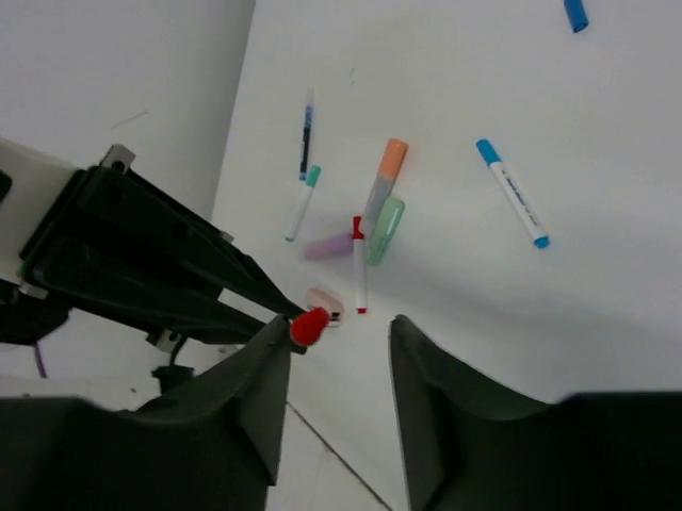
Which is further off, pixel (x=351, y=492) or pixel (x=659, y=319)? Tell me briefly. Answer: Looks like pixel (x=351, y=492).
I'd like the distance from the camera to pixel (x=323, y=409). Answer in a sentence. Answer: It's 564 millimetres away.
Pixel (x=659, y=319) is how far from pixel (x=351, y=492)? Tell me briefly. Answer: About 388 millimetres.
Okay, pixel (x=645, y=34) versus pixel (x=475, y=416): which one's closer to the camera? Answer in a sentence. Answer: Pixel (x=475, y=416) is closer to the camera.
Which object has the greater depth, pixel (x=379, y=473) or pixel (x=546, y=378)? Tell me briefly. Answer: pixel (x=379, y=473)
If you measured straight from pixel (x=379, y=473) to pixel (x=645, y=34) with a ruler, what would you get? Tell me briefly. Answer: Roughly 488 millimetres.
